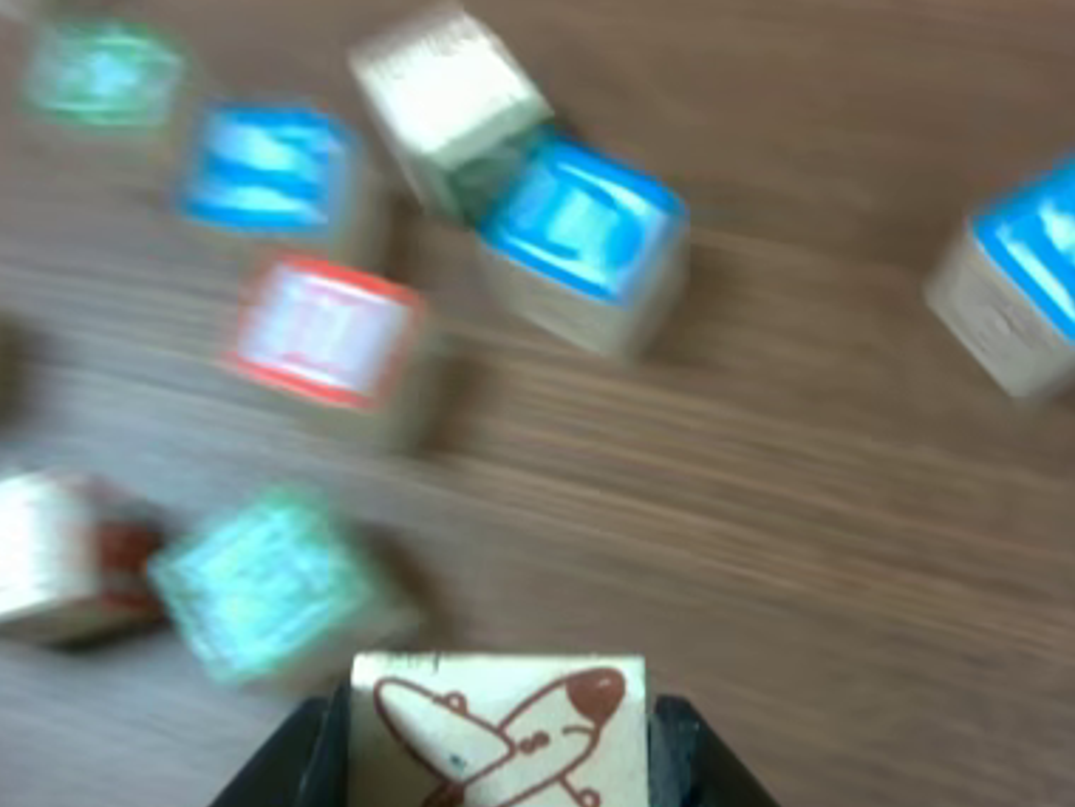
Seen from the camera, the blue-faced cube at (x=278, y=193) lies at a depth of 207 mm.
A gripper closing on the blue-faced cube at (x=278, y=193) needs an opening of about 45 mm.
